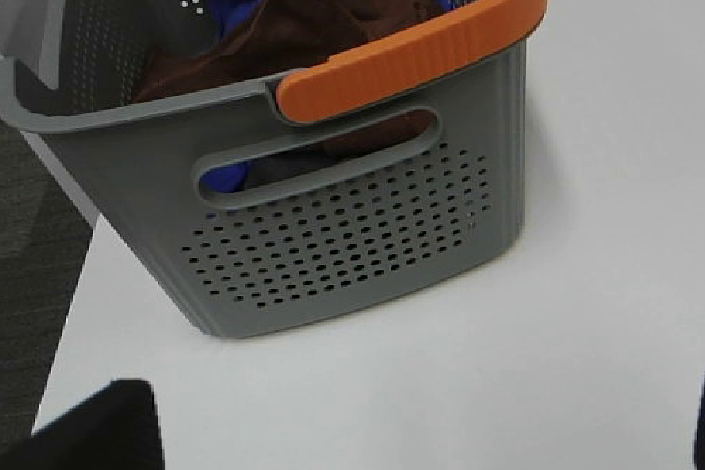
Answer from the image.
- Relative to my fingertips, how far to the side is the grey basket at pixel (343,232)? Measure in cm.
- Roughly 4.0 cm to the left.
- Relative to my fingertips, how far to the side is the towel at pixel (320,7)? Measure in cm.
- Roughly 6.5 cm to the left.
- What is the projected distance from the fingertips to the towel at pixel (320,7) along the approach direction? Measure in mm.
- Still 404 mm.
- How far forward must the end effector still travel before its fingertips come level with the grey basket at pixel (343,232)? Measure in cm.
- 25.5 cm forward.
